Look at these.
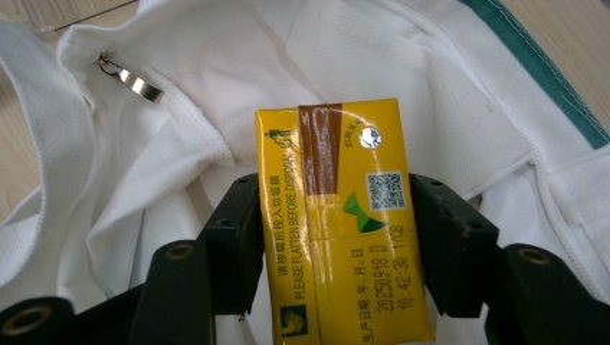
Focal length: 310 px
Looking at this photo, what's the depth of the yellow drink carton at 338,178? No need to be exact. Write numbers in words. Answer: eight centimetres
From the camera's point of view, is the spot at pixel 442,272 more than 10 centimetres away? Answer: no
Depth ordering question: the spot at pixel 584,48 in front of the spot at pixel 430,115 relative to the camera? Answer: no
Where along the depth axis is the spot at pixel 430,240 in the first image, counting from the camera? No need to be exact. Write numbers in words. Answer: eight centimetres
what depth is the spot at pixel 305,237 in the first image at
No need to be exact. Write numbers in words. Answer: seven centimetres
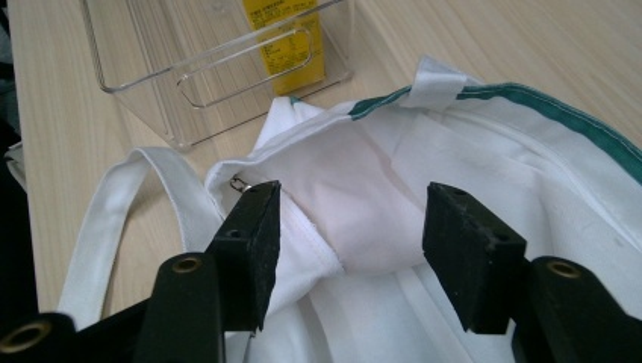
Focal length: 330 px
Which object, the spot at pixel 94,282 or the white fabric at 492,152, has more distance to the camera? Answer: the spot at pixel 94,282
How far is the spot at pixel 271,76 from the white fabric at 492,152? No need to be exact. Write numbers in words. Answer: fifteen centimetres
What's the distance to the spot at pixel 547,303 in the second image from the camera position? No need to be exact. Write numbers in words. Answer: six centimetres
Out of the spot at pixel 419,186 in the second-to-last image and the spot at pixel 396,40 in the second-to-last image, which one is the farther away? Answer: the spot at pixel 396,40 in the second-to-last image
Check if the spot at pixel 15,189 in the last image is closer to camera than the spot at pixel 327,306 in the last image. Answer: no
